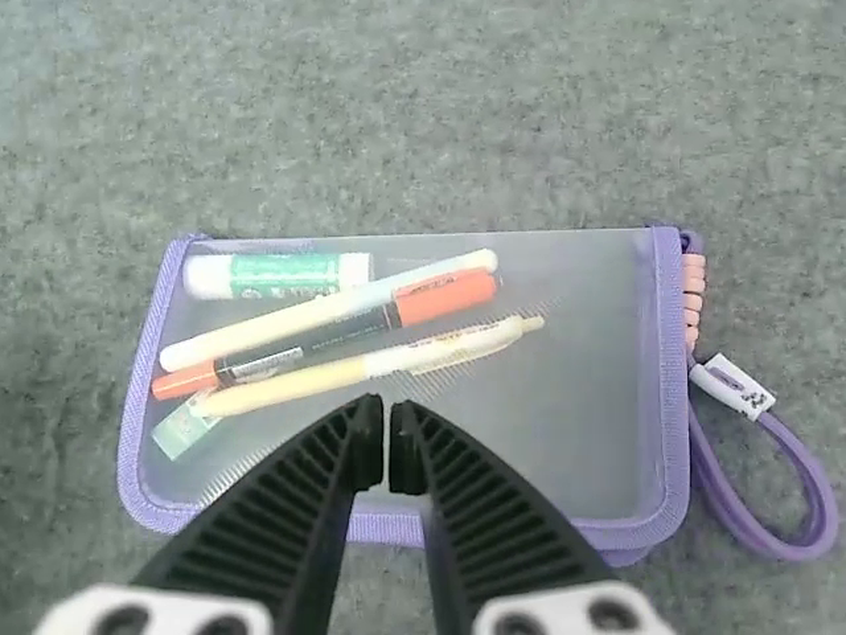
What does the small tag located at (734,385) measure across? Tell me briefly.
Around 1.6 cm across.
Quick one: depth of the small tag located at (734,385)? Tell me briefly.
23.8 cm.
